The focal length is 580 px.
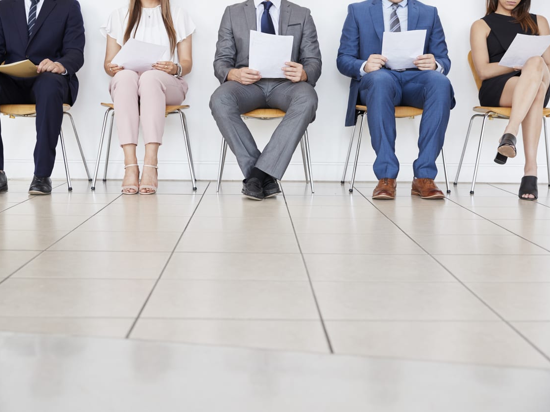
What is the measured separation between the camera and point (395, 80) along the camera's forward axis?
2764 mm

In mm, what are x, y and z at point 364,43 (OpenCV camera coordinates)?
(452, -826, 2933)

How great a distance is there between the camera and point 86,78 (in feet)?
10.7

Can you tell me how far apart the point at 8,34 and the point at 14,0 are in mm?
198

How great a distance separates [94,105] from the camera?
3.28 meters

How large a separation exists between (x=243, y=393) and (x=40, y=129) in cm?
223

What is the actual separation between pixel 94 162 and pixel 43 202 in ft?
3.19

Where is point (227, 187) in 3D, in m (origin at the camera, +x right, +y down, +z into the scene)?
(-0.25, -0.10, 3.01)

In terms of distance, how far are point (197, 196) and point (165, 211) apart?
1.42ft

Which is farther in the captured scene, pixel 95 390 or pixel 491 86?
pixel 491 86

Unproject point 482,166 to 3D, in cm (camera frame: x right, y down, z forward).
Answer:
(122, -23, 341)

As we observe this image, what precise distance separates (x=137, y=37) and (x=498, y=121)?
6.88ft

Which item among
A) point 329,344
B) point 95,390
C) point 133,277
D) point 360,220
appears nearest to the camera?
point 95,390

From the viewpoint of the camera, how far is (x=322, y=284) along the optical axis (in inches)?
49.3

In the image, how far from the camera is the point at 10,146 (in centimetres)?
332

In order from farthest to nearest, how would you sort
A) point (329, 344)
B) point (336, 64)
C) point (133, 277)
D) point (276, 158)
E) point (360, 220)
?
point (336, 64), point (276, 158), point (360, 220), point (133, 277), point (329, 344)

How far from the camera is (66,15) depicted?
2937 mm

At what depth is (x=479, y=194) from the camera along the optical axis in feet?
9.32

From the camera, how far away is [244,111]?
2.71 m

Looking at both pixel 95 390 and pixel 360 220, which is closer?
pixel 95 390

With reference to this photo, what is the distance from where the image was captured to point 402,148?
132 inches

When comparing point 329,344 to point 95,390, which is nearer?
point 95,390

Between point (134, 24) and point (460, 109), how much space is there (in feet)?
6.14
